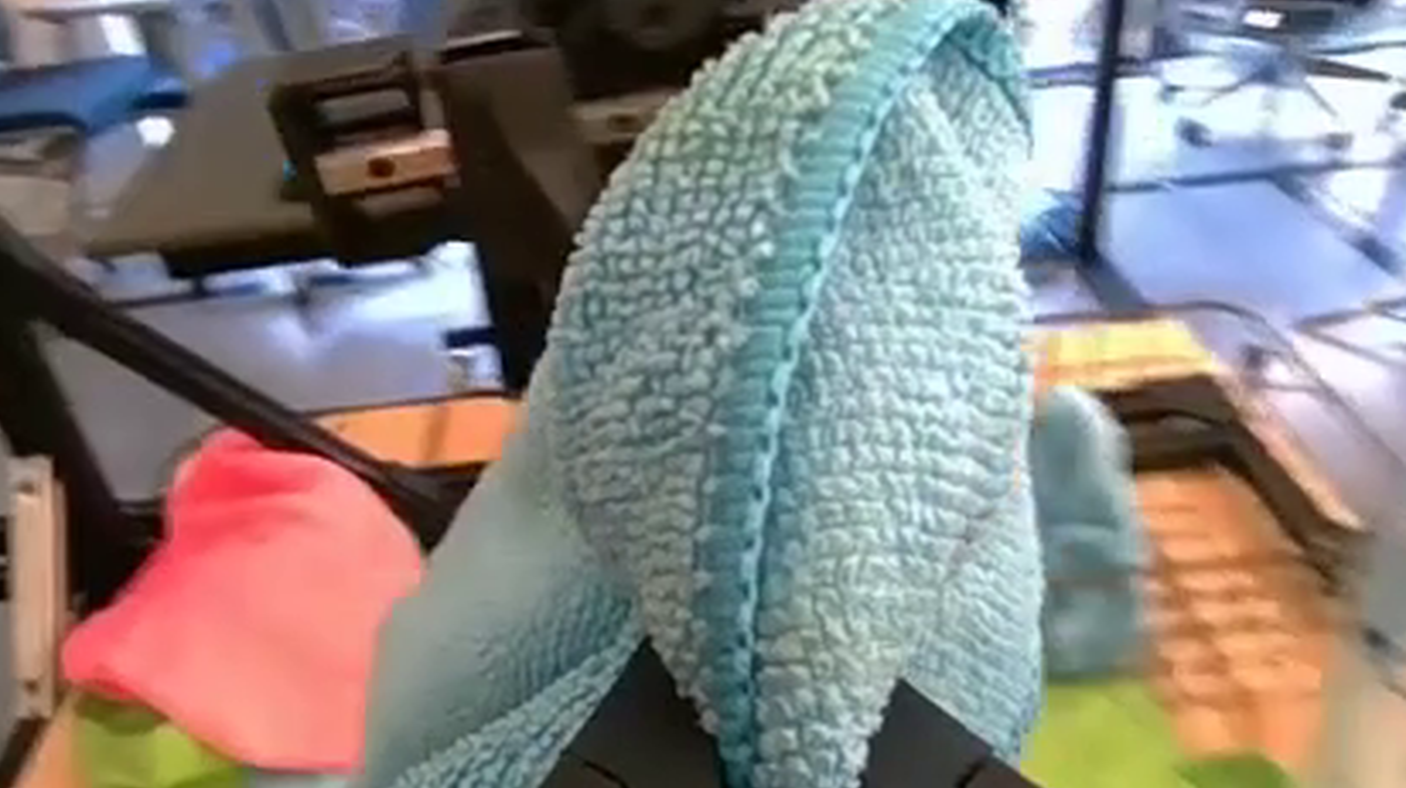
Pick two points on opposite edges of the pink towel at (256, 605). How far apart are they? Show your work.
True span ≈ 16.7 cm
Endpoints: (194, 736), (323, 465)
Apparent span = √((323 − 194)² + (736 − 465)²) = 300 px
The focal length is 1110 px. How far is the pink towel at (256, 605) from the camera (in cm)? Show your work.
Distance = focal length × true span / apparent span = 1110 × 16.7 / 300 = 61.8 cm
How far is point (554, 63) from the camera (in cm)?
24.9
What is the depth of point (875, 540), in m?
0.084
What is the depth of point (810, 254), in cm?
8.3
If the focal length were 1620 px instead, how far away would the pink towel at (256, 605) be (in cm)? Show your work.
Distance = focal length × true span / apparent span = 1620 × 16.7 / 300 = 90.2 cm
